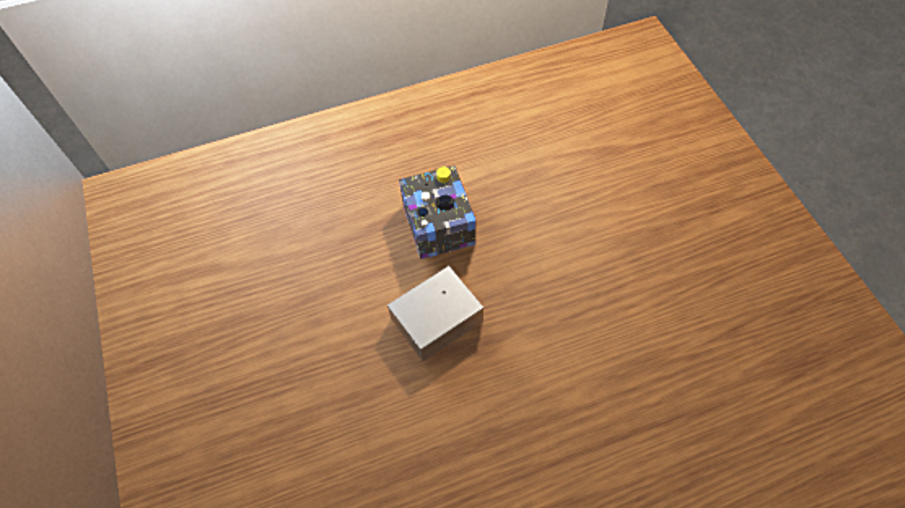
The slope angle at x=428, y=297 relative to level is 0°.
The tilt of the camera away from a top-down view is 32°.
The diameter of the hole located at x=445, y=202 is 31 millimeters.
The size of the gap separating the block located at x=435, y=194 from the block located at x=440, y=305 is 53 millimeters.
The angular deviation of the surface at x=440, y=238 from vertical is 1°.
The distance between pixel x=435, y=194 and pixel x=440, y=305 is 187 millimeters.
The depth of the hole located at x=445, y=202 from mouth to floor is 24 millimeters.
